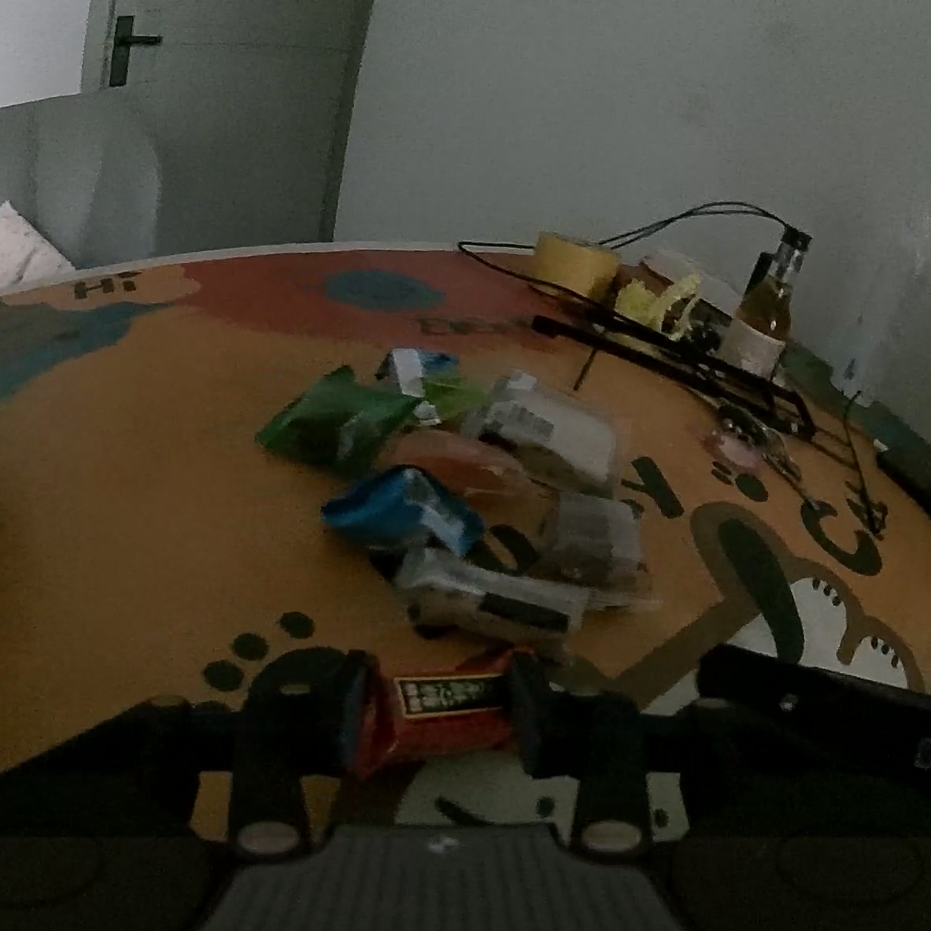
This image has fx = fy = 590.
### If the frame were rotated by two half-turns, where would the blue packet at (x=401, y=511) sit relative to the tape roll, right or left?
left

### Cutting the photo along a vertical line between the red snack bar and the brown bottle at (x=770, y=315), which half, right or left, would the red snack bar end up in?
left

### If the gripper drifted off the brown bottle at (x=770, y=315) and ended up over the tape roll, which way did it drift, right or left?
left

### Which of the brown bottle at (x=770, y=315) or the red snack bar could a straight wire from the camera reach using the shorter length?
the red snack bar

